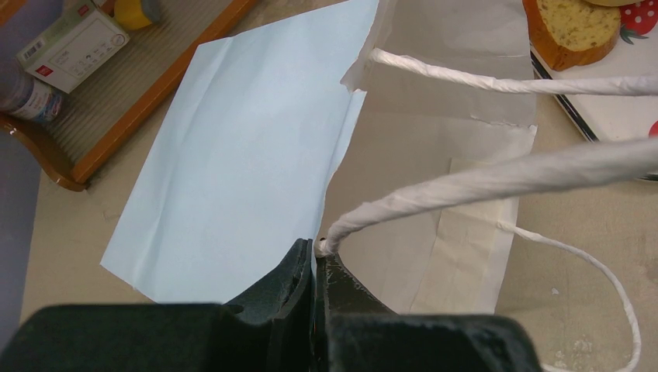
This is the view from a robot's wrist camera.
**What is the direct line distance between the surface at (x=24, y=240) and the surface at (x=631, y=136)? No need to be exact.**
685mm

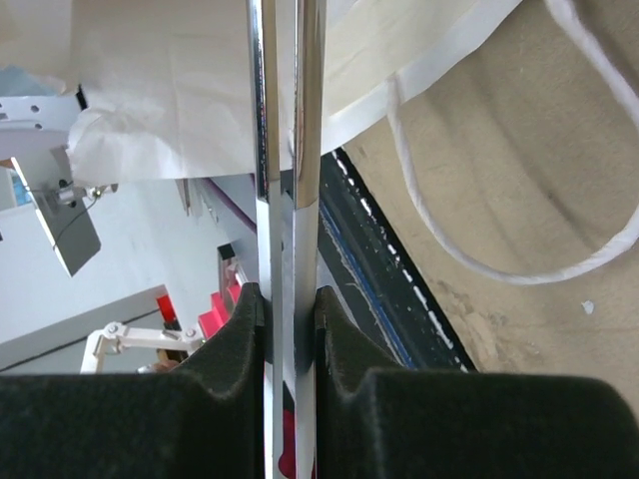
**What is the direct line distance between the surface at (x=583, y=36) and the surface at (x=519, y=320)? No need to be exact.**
126mm

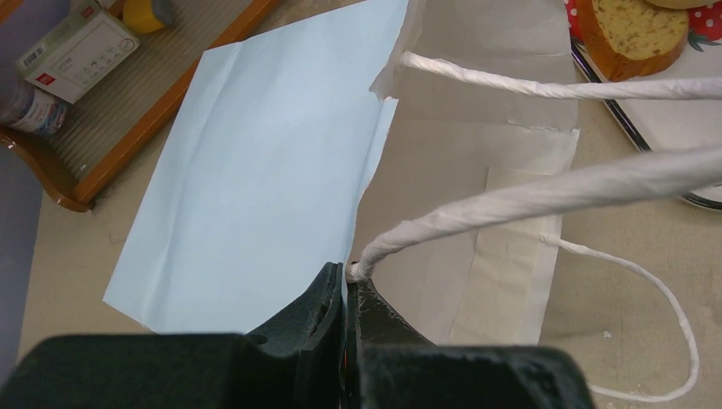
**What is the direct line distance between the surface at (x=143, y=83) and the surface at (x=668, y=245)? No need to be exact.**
555mm

